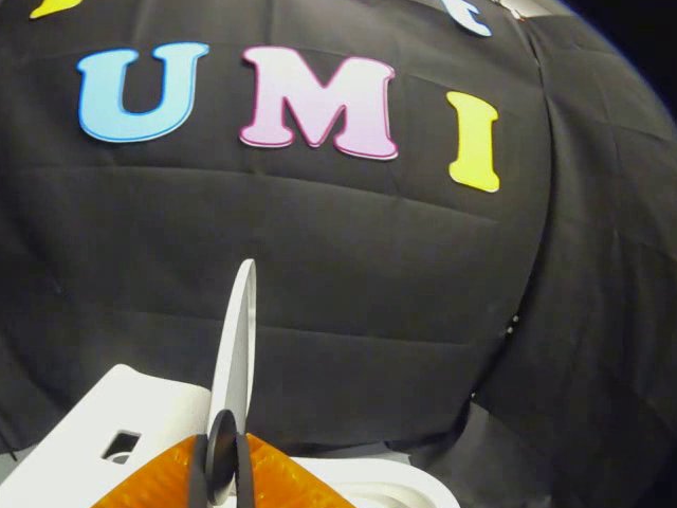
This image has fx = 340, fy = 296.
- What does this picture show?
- A gripper with orange parts is in front of a black cloth backdrop with colourful letters on it, and white objects sit near the bottom.
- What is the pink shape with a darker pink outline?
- It is a cut-out letter M.
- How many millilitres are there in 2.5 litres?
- There are 2,500 millilitres in 2.5 litres.
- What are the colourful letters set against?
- They are on a black, creased fabric backdrop.
- Is the point at (x=141, y=68) in excess of 100 centimeters from the lens?
- Nope.
- So how much further back is the point at (x=455, y=189) than the point @ (x=98, y=439), then? Roughly is fine. Answer in a sentence.
- It's 60 centimeters farther away.
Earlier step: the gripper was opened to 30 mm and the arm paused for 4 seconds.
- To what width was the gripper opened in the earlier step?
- 30 mm
- camera to the point at (x=357, y=363) distance pls
Roughly is fine. Tell me briefly.
- Maybe 93 centimeters.
- How far is the point at (x=422, y=153) to the point at (x=455, y=189)? Roughly is fine. Tell me briefly.
- Just about 14 centimeters.
